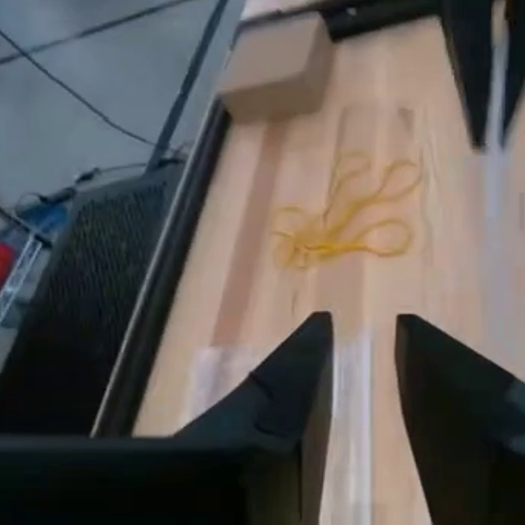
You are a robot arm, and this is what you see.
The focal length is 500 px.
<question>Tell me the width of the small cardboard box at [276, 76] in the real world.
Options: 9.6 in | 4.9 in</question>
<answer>4.9 in</answer>
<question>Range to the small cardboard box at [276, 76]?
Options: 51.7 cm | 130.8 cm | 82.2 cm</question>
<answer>51.7 cm</answer>
